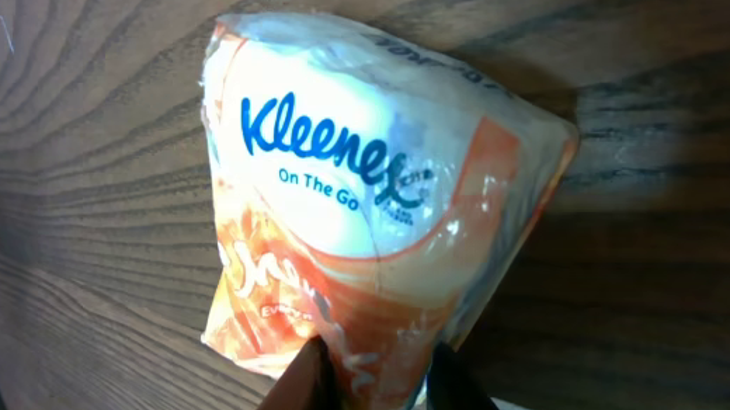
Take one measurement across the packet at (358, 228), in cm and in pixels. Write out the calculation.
Physical span ≈ 5.7 cm
Edges: (208, 142), (484, 301)
Apparent span = sqrt((484 - 208)^2 + (301 - 142)^2) = 319 px
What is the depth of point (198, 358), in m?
0.160
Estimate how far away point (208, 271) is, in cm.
14.1
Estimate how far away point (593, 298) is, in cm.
7.8
